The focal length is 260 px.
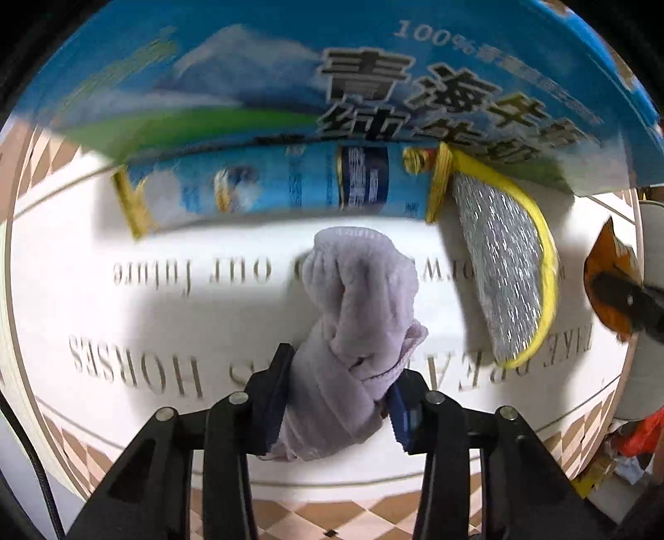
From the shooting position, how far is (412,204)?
10.9 cm

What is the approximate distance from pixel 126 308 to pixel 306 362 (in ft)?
0.352

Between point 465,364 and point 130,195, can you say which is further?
point 465,364

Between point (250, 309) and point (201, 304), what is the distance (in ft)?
0.082

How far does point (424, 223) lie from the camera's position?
115 mm

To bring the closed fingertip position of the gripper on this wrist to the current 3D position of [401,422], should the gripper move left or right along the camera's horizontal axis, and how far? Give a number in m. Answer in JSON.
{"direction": "right", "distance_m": 0.022}

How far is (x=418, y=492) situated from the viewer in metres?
0.126

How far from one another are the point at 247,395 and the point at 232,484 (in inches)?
1.47

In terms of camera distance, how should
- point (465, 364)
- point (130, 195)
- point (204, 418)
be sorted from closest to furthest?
point (204, 418), point (130, 195), point (465, 364)

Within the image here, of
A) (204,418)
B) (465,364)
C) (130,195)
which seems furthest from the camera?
(465,364)

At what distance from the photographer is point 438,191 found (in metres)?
0.106

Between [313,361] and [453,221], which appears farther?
[453,221]

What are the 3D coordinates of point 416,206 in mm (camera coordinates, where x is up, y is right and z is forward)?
(34, 38, 110)

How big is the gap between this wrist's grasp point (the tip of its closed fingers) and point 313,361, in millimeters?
46

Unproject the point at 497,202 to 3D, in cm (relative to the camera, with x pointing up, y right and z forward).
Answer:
(3.3, 6.9, 8.9)

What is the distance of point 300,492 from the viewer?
119mm

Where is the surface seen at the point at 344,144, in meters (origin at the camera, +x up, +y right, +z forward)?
(0.060, 0.004, 0.100)

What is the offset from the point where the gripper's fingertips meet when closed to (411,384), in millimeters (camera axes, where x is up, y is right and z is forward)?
(-3, 28, -46)

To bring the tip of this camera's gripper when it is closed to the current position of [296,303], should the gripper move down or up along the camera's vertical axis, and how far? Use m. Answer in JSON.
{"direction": "up", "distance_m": 0.025}

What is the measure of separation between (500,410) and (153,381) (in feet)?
0.540

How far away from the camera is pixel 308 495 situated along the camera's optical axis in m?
0.120

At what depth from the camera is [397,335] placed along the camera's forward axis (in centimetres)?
8.2

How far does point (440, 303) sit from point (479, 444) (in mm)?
71

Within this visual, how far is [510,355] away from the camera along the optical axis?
9.7 cm

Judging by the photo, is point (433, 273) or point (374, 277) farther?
point (433, 273)

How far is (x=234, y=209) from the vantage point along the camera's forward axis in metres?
0.103
